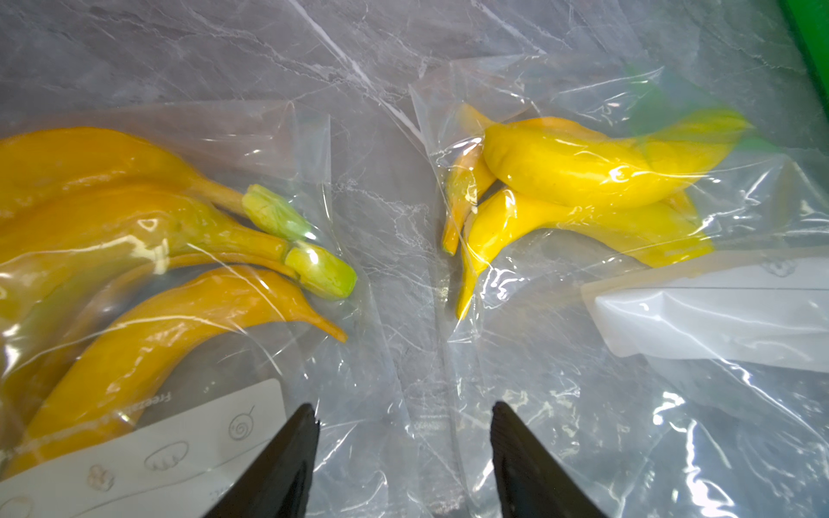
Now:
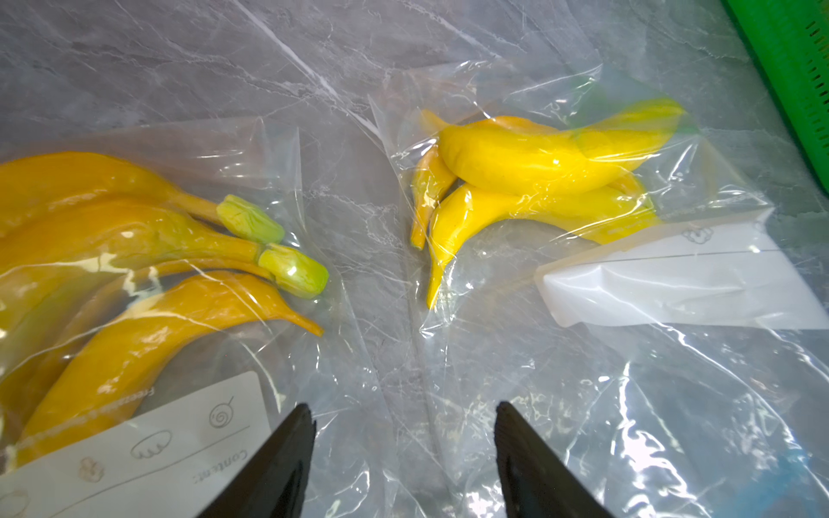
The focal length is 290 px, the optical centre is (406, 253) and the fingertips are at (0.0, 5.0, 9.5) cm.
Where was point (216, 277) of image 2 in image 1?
[238, 273]
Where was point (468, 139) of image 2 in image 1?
[518, 141]
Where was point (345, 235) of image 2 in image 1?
[372, 234]
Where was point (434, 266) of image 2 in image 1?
[467, 275]
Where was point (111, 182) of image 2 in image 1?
[130, 164]
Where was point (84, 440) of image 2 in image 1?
[94, 446]
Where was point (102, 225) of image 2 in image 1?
[121, 212]
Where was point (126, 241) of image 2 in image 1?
[146, 231]
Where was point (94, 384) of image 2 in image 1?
[103, 384]
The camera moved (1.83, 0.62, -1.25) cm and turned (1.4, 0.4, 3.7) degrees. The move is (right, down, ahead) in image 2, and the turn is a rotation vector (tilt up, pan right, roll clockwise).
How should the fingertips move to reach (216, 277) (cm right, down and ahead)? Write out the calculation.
Match in image 1: (238, 273)
Lens distortion: small
With the camera's turn undone = (238, 273) rotated by (-1.4, -0.4, -3.7) degrees = (237, 291)
Parallax in x = 237 − 216 = 21 px
Pixels from centre = 237 − 406 = -169 px
Depth = (focal length × move right − pixels from centre × move ahead) / parallax = (290 × 1.83 − (-169) × (-1.25)) / 21 = (530.7 − 211.25) / 21 = 319.45 / 21 = 15.2 cm
Right of the camera = (x − centre x) × depth / focal length = (216 − 406) × 15.2 / 290 = -10.0 cm
Down from the camera = (y − centre y) × depth / focal length = (277 − 253) × 15.2 / 290 = 1.3 cm
From the fingertips = (right, down, depth) − fingertips = (-10.0, 1.3, 15.2) − (0.0, 5.0, 9.5) = (-10.0, -3.7, 5.7) cm
Between the fingers? no
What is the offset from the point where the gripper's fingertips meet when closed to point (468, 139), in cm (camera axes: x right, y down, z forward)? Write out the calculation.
Match in image 1: (518, 141)
Lens distortion: small
With the camera's turn undone = (518, 141) rotated by (-1.4, -0.4, -3.7) degrees = (508, 143)
Parallax in x = 508 − 468 = 40 px
Pixels from centre = 508 − 406 = 102 px
Depth = (focal length × move right − pixels from centre × move ahead) / parallax = (290 × 1.83 − 102 × (-1.25)) / 40 = (530.7 − (-127.5)) / 40 = 658.2 / 40 = 16.5 cm
Right of the camera ≈ 3.6 cm
Down from the camera ≈ -6.1 cm
From the fingertips = (right, down, depth) − fingertips = (3.6, -6.1, 16.5) − (0.0, 5.0, 9.5) = (3.6, -11.1, 7.0) cm
Between the fingers? no
